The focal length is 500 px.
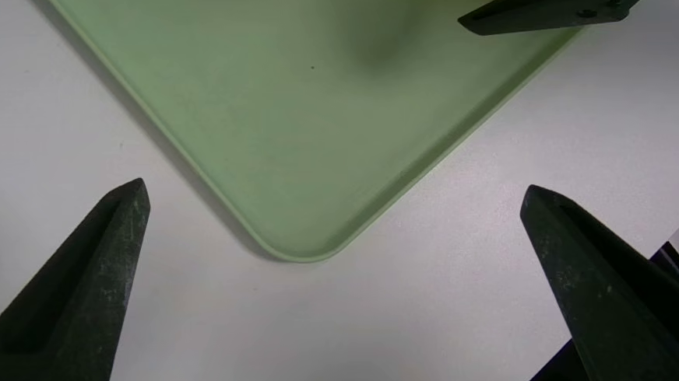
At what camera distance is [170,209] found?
0.265m

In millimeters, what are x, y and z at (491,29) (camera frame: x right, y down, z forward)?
(69, -73, 240)

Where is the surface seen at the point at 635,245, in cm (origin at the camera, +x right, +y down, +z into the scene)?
(18.7, 3.5, 33.2)

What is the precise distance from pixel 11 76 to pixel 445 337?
0.280m

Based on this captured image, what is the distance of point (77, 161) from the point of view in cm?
25.6

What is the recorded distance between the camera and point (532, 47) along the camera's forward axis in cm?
32.2

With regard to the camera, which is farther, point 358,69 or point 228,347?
point 358,69

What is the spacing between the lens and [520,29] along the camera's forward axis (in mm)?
231

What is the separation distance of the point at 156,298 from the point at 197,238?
0.039 meters

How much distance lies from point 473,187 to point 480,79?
65 millimetres

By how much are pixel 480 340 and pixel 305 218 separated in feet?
0.420

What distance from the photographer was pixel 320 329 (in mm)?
280

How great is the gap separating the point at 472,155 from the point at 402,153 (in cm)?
4.4

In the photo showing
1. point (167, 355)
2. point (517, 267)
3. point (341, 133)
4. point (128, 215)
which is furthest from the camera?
point (517, 267)

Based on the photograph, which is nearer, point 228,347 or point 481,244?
point 228,347

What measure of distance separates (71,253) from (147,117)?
0.194m

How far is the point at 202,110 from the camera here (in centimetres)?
27.2

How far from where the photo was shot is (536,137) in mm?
320

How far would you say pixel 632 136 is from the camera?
337 mm

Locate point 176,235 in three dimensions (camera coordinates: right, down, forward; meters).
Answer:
(-0.088, 0.025, 0.265)

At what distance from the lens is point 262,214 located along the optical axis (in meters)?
0.275

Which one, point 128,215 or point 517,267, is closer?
point 128,215

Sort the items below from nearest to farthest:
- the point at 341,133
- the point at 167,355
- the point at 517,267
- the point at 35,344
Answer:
the point at 35,344 < the point at 167,355 < the point at 341,133 < the point at 517,267
